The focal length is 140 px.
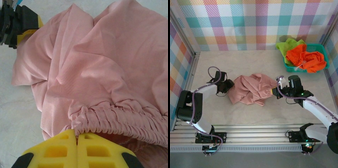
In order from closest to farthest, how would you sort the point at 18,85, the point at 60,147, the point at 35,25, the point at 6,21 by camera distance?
the point at 60,147, the point at 6,21, the point at 35,25, the point at 18,85

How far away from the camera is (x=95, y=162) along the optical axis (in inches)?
2.27

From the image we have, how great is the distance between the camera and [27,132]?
0.290 metres

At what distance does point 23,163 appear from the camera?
5.4cm

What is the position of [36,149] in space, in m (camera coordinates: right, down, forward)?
(-0.023, 0.031, 0.065)

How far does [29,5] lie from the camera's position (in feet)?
1.747

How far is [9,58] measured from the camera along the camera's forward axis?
0.435 m

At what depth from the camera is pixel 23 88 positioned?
0.349 metres

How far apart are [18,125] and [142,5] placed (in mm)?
382

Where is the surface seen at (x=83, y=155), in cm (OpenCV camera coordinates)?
(0.0, 3.1, 6.1)

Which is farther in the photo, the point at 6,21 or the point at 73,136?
the point at 6,21

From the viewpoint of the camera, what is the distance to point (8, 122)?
1.057ft

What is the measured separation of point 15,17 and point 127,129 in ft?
1.013

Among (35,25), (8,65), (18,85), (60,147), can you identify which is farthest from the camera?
(8,65)

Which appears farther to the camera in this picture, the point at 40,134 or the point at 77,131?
the point at 40,134

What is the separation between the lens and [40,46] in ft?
0.908

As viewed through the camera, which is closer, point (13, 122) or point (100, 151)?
point (100, 151)

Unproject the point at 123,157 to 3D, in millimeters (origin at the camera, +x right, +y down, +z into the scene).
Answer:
(17, 31, 60)

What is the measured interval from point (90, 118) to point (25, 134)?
255mm

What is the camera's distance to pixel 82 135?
3.21 inches

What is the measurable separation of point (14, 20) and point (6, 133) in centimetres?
25.1

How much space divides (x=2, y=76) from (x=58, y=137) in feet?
1.335
